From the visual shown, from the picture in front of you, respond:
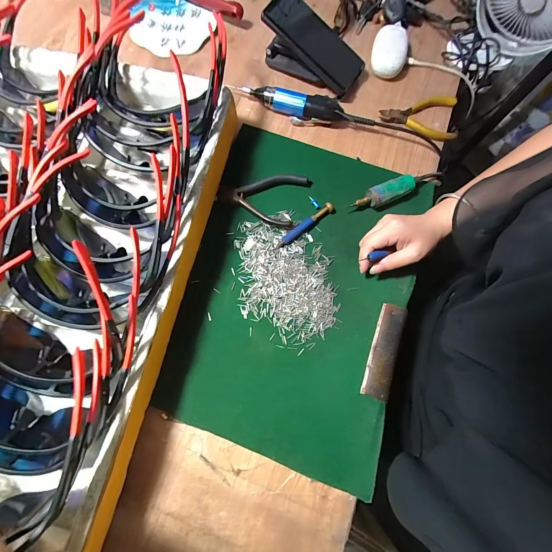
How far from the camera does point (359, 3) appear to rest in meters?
0.54

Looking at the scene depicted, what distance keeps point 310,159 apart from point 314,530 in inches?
18.71

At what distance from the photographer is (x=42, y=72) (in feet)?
1.34

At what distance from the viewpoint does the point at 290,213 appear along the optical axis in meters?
0.40

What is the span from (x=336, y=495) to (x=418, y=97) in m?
0.59

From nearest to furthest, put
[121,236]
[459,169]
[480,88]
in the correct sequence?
[121,236] < [480,88] < [459,169]

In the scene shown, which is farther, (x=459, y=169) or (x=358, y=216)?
(x=459, y=169)

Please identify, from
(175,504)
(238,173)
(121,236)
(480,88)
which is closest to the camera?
(175,504)

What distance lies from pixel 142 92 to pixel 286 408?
0.47 meters

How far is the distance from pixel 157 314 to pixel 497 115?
1.28 metres

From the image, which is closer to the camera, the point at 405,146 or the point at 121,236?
the point at 121,236

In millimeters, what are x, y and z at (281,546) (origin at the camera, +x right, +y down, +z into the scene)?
(6, 292, 302)

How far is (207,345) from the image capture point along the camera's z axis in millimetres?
353

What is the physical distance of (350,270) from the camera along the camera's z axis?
1.251ft

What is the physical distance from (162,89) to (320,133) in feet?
0.79

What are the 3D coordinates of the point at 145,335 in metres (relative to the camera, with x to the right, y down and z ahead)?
(-0.140, 0.064, 0.300)

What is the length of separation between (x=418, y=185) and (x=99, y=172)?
1.485ft

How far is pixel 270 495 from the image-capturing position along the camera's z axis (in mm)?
313

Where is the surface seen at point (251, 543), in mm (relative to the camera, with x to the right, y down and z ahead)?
(-27, 288, 301)

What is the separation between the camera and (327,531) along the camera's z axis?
0.30 meters

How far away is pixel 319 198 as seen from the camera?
0.41 meters

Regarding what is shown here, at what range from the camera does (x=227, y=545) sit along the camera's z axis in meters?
0.30

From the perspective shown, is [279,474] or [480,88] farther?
[480,88]
